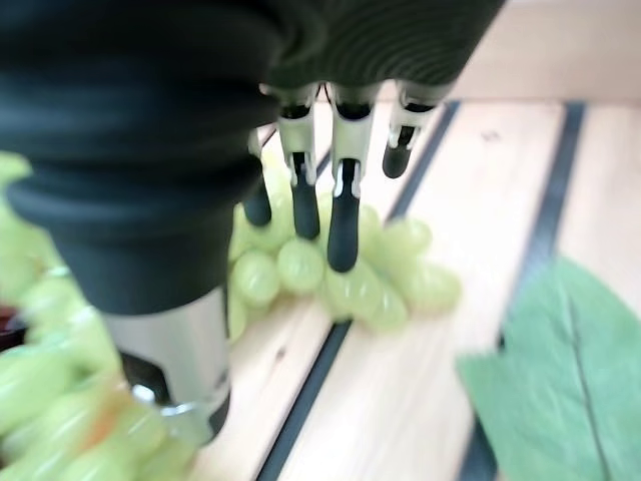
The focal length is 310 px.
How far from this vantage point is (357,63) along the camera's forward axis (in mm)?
74

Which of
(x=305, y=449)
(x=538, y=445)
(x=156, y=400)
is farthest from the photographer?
(x=305, y=449)

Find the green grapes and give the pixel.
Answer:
(331,276)

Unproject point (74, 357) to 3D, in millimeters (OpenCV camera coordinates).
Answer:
(-92, 41, 127)

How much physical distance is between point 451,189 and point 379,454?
0.525 feet

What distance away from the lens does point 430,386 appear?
14.8 cm

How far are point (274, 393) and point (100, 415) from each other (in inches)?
3.21

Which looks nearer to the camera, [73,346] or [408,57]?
[408,57]

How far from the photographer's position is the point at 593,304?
0.448 ft

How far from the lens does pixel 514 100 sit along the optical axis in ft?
0.764

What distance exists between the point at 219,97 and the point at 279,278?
0.388 ft

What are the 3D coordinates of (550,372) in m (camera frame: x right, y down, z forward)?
(0.103, 0.049, 0.133)

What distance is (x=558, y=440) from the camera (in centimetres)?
12.0

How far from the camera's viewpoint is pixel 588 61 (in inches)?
7.56

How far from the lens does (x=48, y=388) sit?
0.122 meters

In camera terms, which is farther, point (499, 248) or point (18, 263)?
point (499, 248)

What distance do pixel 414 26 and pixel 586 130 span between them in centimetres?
20.4

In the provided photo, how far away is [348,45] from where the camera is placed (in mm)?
68
